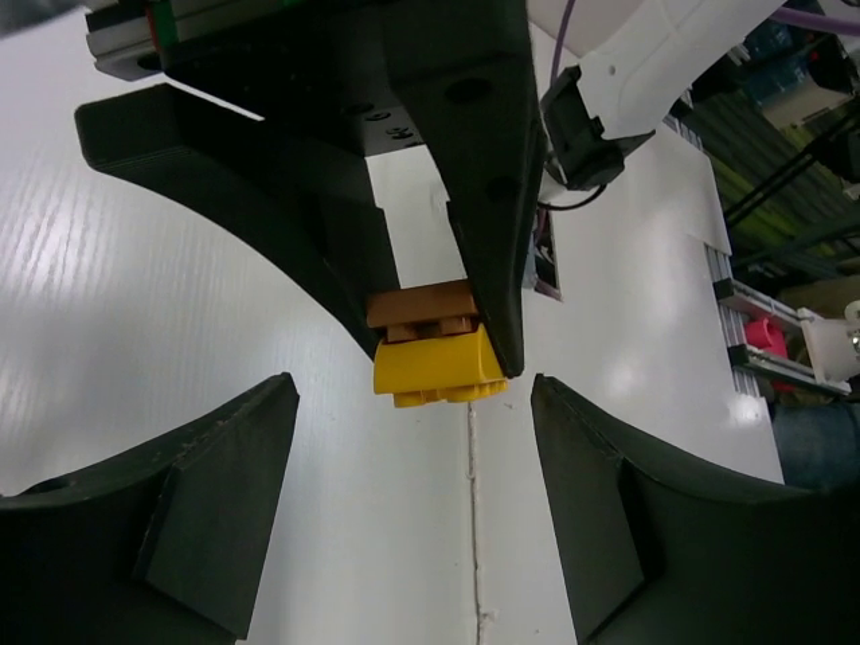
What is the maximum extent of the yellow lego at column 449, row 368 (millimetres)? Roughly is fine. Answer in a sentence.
I'd guess 37 mm.

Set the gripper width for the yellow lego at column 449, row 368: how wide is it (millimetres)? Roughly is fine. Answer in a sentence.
It measures about 18 mm.

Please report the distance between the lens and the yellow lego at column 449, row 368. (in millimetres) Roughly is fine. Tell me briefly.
Depth: 150 mm.

